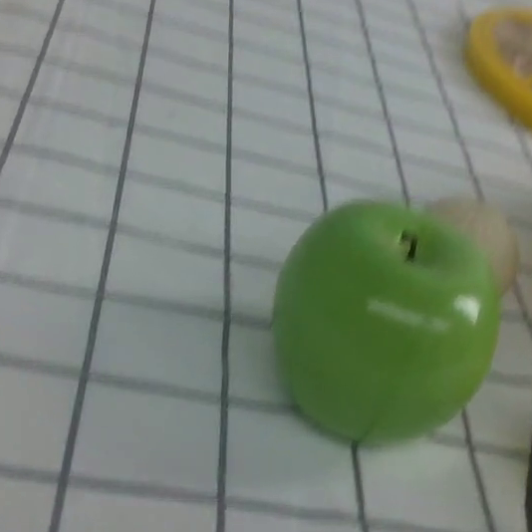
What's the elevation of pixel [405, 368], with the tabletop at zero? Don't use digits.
two inches
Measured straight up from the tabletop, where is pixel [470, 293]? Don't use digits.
three inches
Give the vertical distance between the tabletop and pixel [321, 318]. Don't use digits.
two inches
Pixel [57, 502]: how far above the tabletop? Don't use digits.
zero inches
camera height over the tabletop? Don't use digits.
nine inches
